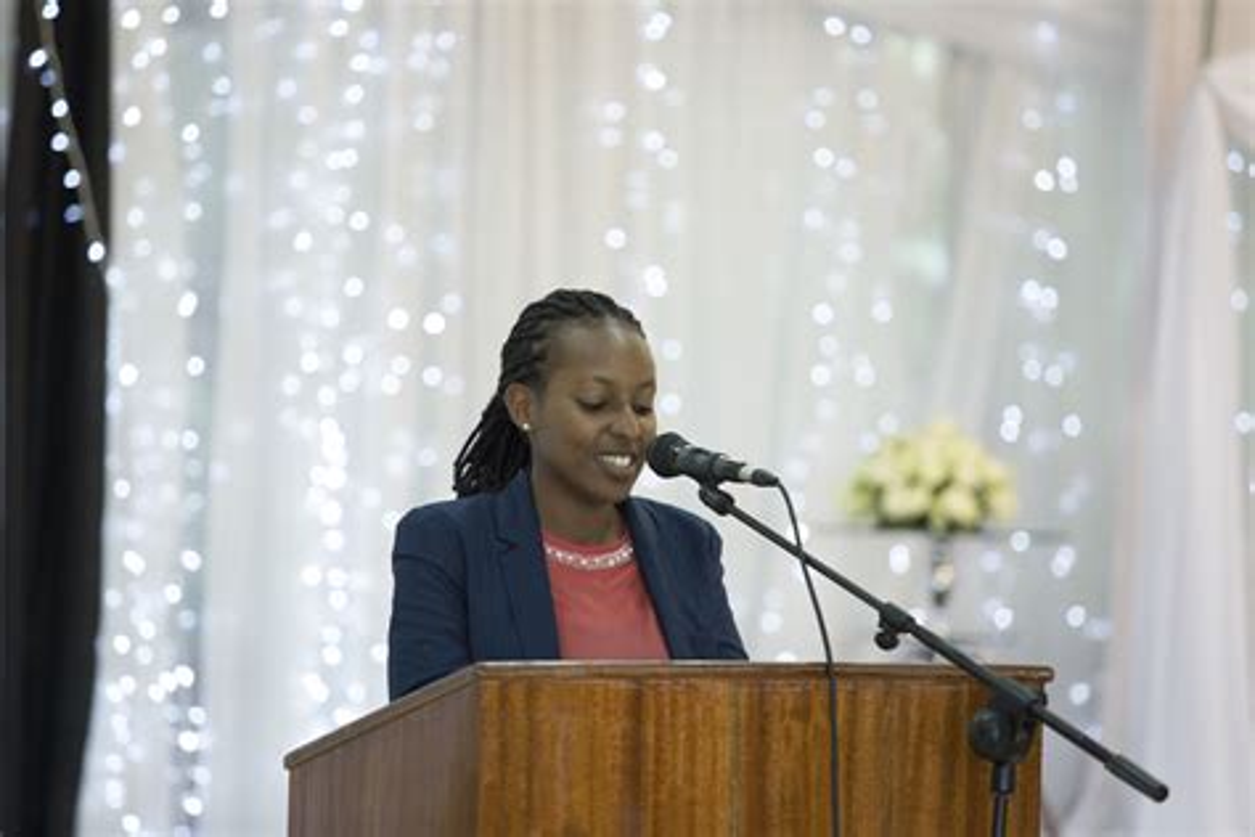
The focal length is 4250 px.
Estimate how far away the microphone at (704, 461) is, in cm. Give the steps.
Edges: (655, 438), (775, 487)
Physical size parallel to the image plane ≈ 15.7 cm
Size in the image = √((775 - 655)² + (487 - 438)²) = 130 px
Distance from the camera = focal length · physical size / size in the image = 4250 · 15.7 / 130 = 513.3 cm
